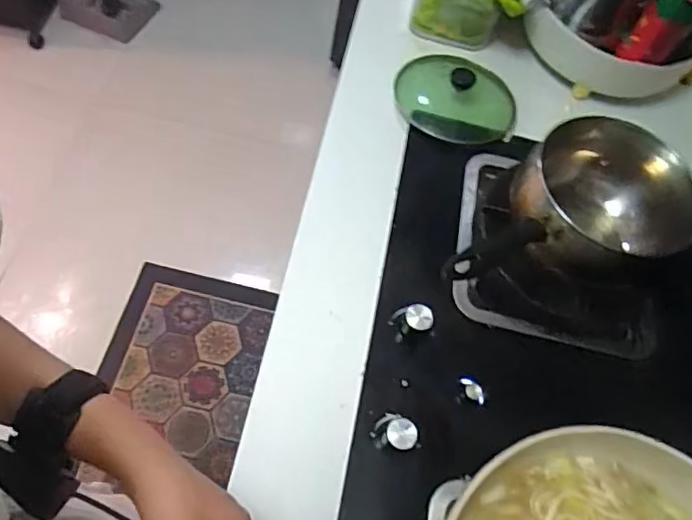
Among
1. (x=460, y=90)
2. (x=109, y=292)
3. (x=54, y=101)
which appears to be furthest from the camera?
(x=109, y=292)

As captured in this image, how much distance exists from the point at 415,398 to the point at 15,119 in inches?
72.15

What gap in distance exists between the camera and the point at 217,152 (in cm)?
193.7

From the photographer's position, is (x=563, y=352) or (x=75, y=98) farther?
(x=75, y=98)

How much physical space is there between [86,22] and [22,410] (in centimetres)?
183.8

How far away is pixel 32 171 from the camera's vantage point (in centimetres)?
203.5

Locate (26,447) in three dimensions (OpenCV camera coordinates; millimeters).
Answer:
(-217, 127, 394)

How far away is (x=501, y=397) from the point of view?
0.651 m

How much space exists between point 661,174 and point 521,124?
1.477 feet

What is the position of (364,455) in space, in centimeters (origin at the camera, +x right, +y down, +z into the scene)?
(1.9, 20.5, 60.9)

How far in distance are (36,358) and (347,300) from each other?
35.8cm

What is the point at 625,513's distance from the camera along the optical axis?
0.507 meters

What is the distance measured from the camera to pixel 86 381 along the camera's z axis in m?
0.399

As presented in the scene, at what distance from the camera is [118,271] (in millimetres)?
2195

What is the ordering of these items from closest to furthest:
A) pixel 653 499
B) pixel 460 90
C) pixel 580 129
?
pixel 653 499, pixel 580 129, pixel 460 90

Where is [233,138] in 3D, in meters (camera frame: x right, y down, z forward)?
(-0.371, -0.401, 1.915)

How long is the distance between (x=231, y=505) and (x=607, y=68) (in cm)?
87.1

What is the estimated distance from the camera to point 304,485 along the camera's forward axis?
56.9cm

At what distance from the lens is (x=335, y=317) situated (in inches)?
26.31

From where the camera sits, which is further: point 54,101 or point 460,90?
point 54,101

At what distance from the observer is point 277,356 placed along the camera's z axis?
2.093 feet

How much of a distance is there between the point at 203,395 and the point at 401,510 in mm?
839

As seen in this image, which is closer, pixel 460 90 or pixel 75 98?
pixel 460 90
